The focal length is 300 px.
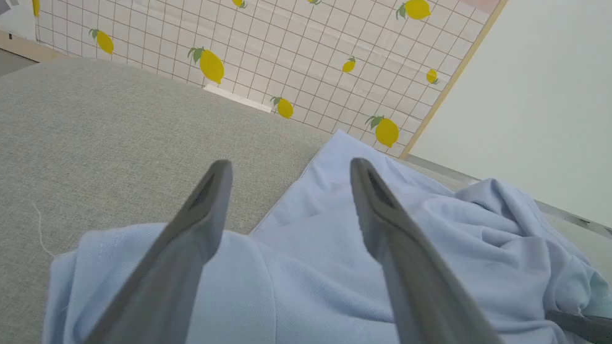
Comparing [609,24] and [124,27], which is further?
[609,24]

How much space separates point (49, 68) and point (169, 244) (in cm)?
41.7

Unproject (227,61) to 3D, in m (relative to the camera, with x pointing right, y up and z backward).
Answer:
(-0.237, 0.336, -0.869)

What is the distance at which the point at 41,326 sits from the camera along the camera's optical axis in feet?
0.477

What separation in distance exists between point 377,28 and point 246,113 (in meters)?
0.573

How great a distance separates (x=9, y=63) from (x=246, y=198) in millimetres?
1145

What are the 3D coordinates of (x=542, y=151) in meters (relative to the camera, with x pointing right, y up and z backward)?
(0.903, 0.080, -1.204)

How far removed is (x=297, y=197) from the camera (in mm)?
272

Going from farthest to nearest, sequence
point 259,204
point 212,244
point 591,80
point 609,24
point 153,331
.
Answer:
1. point 591,80
2. point 609,24
3. point 259,204
4. point 212,244
5. point 153,331

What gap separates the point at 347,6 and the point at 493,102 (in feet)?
2.181

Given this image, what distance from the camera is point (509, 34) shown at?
95.9cm

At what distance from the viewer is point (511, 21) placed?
0.937 metres

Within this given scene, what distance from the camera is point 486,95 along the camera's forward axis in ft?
3.544

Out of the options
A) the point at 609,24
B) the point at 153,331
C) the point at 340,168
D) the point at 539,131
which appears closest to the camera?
the point at 153,331

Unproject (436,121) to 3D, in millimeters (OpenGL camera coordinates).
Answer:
(483, 189, -1147)

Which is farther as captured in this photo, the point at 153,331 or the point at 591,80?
the point at 591,80

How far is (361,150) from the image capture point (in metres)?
0.365

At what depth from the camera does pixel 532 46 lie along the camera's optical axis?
0.977 m

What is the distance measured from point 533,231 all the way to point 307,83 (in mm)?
700

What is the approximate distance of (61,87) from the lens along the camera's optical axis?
11.91 inches

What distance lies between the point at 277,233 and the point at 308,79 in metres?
0.736

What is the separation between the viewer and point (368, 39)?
823 millimetres

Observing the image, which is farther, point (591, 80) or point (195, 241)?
point (591, 80)
